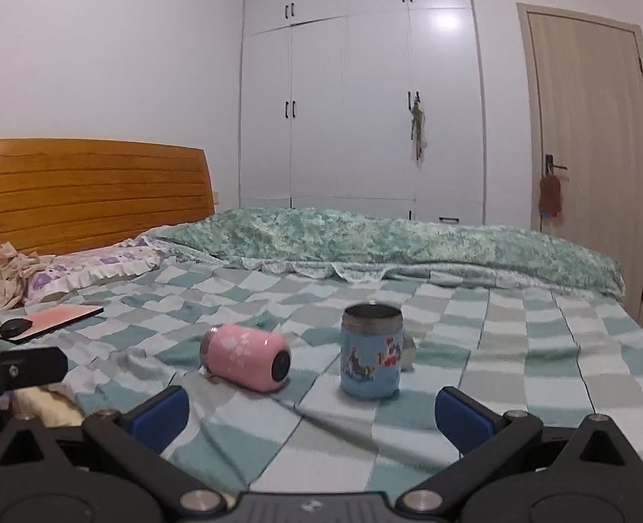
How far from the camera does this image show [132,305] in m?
0.878

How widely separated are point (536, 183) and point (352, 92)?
1299mm

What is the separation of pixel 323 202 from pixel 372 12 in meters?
1.408

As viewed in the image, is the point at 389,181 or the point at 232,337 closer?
the point at 232,337

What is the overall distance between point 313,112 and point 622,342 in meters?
2.340

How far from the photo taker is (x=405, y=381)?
511 mm

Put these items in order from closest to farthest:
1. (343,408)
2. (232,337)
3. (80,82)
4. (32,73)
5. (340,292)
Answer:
(343,408)
(232,337)
(340,292)
(32,73)
(80,82)

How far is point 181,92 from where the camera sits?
211.0cm

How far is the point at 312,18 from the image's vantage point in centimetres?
233.7

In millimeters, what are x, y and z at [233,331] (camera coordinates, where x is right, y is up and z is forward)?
(-123, -96, 509)

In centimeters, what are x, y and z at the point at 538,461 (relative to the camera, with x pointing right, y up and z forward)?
(5.6, -4.9, 7.5)

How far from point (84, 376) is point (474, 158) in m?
2.236

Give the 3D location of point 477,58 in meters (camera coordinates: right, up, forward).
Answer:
(0.971, 1.298, 1.987)

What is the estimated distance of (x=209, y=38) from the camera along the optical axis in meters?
2.258

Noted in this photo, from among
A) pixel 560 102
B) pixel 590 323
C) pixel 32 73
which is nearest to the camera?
pixel 590 323

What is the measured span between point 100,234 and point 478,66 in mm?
2318

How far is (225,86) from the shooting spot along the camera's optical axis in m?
2.504

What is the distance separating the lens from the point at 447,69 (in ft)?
6.806

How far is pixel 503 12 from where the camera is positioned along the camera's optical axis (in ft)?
6.061

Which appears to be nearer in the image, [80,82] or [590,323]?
[590,323]

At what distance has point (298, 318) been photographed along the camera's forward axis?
2.610 feet

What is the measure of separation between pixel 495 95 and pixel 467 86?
0.597ft

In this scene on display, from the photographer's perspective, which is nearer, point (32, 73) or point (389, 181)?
point (32, 73)
